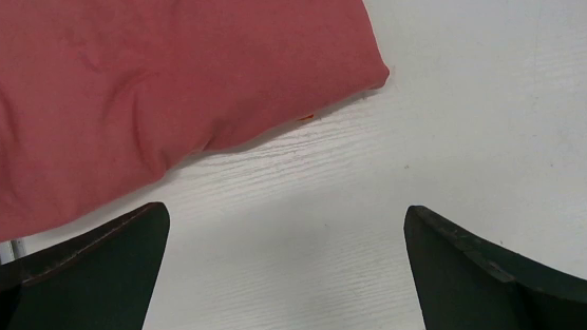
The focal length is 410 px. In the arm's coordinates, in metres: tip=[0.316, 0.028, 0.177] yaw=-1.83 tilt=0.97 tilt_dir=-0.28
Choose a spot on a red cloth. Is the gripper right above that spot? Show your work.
Red cloth: at (141, 38)
Going straight down, the gripper lands at: (287, 208)
Offset right in the image ~ -0.101 m
Offset up in the image ~ 0.116 m
Image right, in the arm's axes = (cos(yaw), sin(yaw)) = (cos(-1.83), sin(-1.83)) = (-0.256, -0.967)
Image up, in the arm's axes = (-sin(yaw), cos(yaw)) = (0.967, -0.256)
Move = offset right * image right + offset up * image up = -0.101 * (-0.256, -0.967) + 0.116 * (0.967, -0.256) = (0.138, 0.068) m
Goal = tip + move = (0.316, 0.028) + (0.138, 0.068) = (0.454, 0.096) m
Distance to move = sqrt(0.138**2 + 0.068**2) = 0.154 m
Lined up (within 0.02 m)? 0.154 >= 0.02, so no
